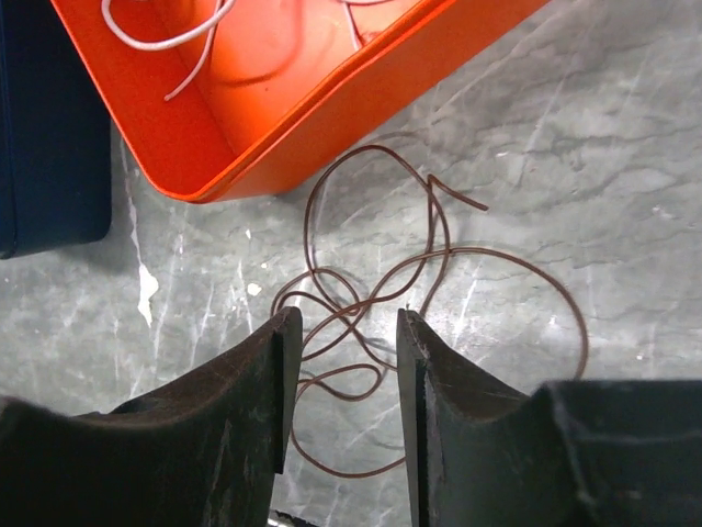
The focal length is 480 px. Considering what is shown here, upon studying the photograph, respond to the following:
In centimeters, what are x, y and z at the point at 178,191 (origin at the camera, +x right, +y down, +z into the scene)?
(-6.6, -2.8, 18.4)

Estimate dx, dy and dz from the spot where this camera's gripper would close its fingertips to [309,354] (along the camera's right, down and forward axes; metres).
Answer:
(-0.020, 0.027, 0.090)

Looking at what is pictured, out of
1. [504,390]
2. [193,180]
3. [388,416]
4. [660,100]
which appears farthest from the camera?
[388,416]

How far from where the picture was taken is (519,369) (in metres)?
0.190

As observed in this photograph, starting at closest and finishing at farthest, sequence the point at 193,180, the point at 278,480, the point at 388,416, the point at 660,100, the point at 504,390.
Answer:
1. the point at 504,390
2. the point at 660,100
3. the point at 193,180
4. the point at 388,416
5. the point at 278,480

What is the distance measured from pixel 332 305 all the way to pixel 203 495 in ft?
0.532

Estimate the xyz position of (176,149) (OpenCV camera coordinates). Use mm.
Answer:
(-72, -47, 198)

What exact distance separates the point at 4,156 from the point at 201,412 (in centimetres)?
22.4

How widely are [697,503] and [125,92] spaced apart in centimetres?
21.2

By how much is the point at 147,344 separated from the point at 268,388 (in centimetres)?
22.5

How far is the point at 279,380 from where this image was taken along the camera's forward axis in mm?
114

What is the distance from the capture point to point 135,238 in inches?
11.06

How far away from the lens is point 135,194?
273 millimetres

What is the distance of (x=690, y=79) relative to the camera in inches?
5.65

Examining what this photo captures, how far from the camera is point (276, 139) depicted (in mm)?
157

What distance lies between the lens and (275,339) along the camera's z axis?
113 mm

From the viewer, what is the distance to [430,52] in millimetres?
150

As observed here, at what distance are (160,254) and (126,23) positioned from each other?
12.0 centimetres

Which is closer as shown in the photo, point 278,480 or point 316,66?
point 316,66

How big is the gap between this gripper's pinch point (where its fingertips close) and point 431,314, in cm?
6.4

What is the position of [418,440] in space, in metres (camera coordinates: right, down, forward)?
(0.013, 0.034, 0.092)

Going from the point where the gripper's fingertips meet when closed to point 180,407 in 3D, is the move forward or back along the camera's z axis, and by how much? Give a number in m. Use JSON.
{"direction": "back", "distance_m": 0.077}

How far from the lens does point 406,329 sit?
0.122 metres

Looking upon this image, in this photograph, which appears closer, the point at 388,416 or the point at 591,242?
the point at 591,242

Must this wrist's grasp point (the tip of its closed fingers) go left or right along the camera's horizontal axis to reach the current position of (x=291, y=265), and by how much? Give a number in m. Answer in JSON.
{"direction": "left", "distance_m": 0.028}

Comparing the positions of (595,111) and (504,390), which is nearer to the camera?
(504,390)

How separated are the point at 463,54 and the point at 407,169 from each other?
4.8cm
